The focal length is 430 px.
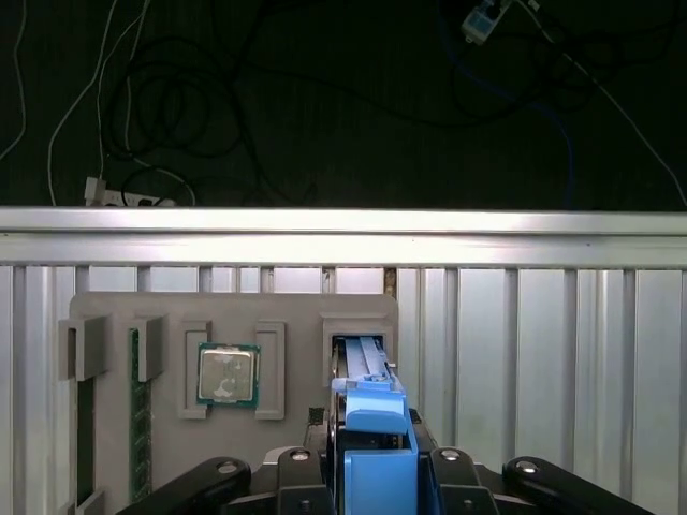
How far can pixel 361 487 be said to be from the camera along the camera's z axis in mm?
120

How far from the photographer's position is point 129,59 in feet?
3.611

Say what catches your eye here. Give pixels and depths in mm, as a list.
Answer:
- blue-railed disk [375, 399]: 135 mm
- grey fixture tray [291, 313]: 266 mm

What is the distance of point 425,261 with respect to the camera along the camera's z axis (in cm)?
27.6

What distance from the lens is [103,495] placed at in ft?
0.855

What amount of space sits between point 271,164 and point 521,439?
0.953m

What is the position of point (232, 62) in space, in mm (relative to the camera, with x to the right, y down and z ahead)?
(-289, -520, 1094)

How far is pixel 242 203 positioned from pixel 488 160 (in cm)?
65.6

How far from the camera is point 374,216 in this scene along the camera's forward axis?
0.275m

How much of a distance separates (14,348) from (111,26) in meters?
1.143

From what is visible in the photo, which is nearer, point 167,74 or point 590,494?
point 590,494

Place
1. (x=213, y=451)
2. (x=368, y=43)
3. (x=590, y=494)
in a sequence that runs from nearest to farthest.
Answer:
(x=590, y=494) < (x=213, y=451) < (x=368, y=43)

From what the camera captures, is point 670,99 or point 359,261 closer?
point 359,261

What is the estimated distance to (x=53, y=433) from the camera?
27.2 cm

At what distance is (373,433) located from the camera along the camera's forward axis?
0.131 meters

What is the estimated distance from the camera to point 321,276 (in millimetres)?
275

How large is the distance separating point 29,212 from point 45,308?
0.062 meters

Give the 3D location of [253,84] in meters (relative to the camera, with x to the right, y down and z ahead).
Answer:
(-0.233, -0.464, 1.095)
